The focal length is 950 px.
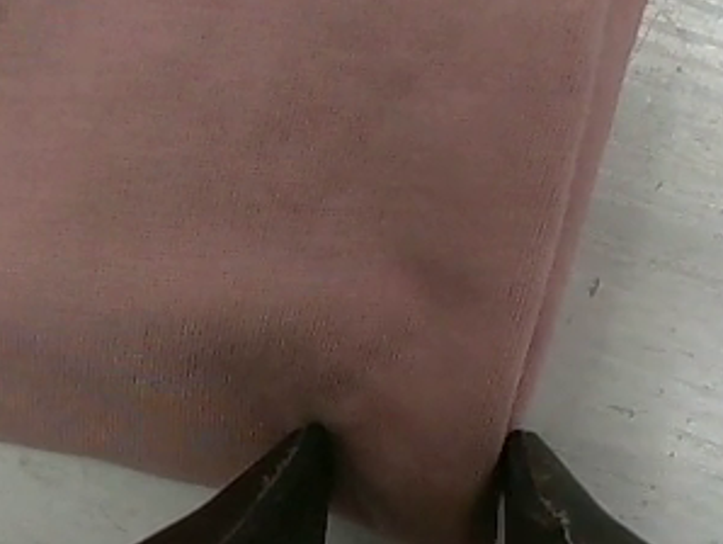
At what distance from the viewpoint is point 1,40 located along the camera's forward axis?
143mm

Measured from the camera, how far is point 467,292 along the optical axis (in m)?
0.14

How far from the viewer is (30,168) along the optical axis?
0.478 feet

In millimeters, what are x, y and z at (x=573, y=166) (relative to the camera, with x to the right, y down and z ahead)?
(30, -15, 132)

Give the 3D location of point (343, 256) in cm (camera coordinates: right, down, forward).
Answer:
(-0.2, -0.2, 13.8)

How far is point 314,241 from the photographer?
5.45 inches

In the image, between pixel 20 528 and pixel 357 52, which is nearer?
pixel 357 52

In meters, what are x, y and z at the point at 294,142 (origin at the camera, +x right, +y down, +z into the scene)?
(-0.009, -0.018, 0.137)

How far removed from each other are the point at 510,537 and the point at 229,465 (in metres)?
0.05

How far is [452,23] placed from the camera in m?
0.13

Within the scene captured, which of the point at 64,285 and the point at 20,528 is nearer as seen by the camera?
the point at 64,285

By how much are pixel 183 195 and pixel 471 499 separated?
0.203 ft

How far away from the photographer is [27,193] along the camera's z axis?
0.15m

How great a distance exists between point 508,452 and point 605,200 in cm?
4.0

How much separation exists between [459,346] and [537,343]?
14 millimetres

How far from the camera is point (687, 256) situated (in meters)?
0.14

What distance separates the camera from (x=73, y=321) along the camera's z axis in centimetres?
14.5

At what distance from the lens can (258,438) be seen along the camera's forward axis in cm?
14.7

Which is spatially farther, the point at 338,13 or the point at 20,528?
the point at 20,528

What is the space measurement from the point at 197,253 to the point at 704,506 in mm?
86
